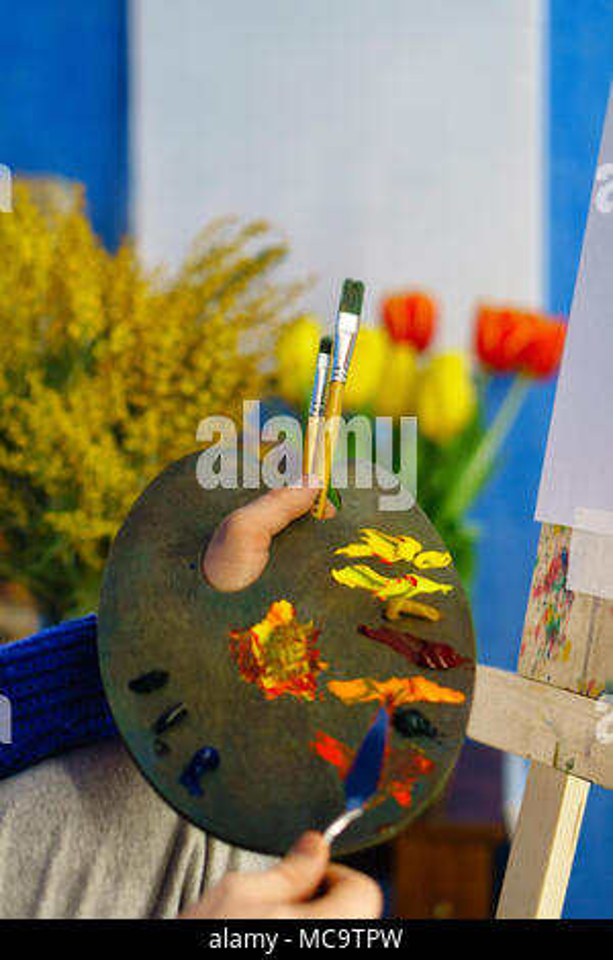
Operator: Would a 0.12m slot accommodate the wooden palette at (287, 707) widthwise?
Robot: Nope
Operator: gripper aperture needed for the easel leg at (542, 844)? No need to be exact.
Robot: Approx. 0.04m
